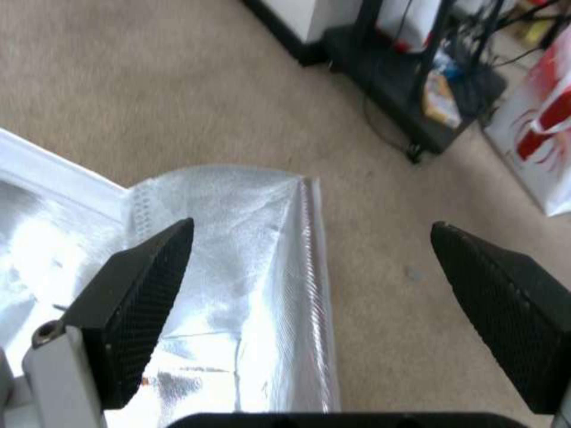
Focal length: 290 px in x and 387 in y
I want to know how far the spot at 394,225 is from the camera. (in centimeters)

Roughly 60.0 cm.

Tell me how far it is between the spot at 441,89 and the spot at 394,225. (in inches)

roughly 14.5 in

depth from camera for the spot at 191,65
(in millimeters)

The spot at 191,65 sits about 672 mm away.

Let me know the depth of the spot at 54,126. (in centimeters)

About 47.0 cm from the camera.

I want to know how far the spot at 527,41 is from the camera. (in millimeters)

Roughly 1648 mm.

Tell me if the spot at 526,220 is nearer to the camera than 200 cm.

yep

